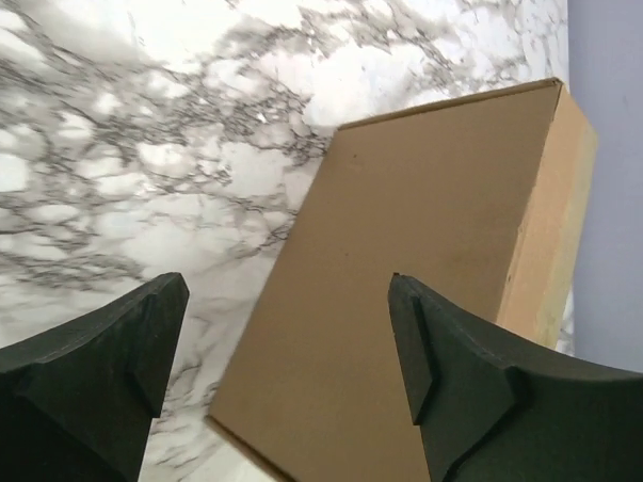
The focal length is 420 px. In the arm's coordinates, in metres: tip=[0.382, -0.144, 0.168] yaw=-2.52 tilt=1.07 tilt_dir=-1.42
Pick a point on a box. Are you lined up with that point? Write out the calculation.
Box: at (459, 194)
Spot straight below the gripper: (141, 265)
Gap right in the picture ≈ 0.133 m
Gap up in the picture ≈ 0.043 m
Picture right, in the arm's axes = (cos(yaw), sin(yaw)) = (cos(-2.52), sin(-2.52)) = (-0.813, -0.582)
Picture up, in the arm's axes = (-sin(yaw), cos(yaw)) = (0.582, -0.813)
Move = gap right × picture right + gap up × picture up = 0.133 × (-0.813, -0.582) + 0.043 × (0.582, -0.813) = (-0.083, -0.112) m
Target = tip + move = (0.382, -0.144) + (-0.083, -0.112) = (0.299, -0.256) m
Length of the move = √((-0.083)² + (-0.112)²) = 0.139 m
Lined up (within 0.02 m)? 0.139 ≥ 0.02, so no
